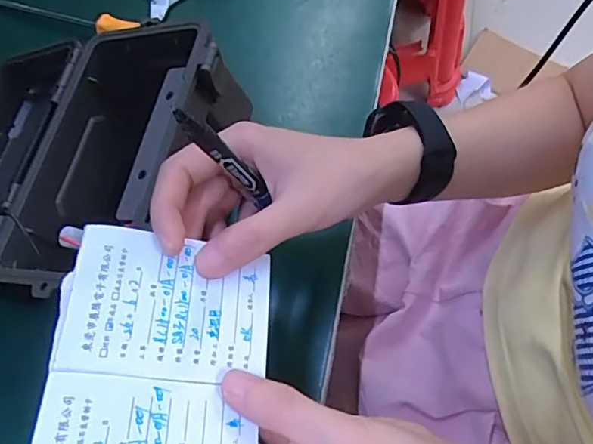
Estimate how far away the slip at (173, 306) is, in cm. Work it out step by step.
Edges: (59, 308), (269, 306)
True span ≈ 9.5 cm
Apparent span = √((269 − 59)² + (308 − 306)²) = 210 px
Focal length ≈ 510 px
Distance = focal length × true span ÷ apparent span = 510 × 9.5 ÷ 210 = 23.1 cm
